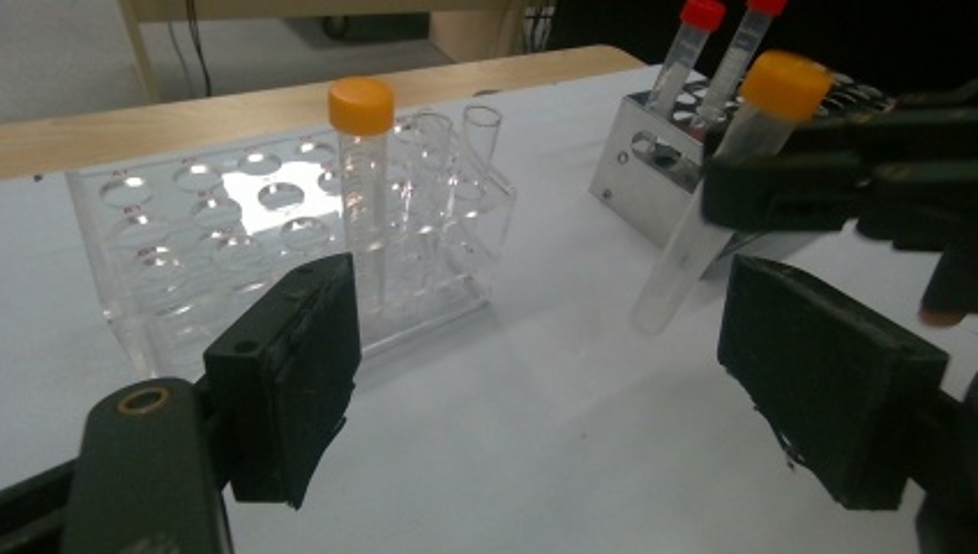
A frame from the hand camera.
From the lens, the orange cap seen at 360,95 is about 15.7 cm away.
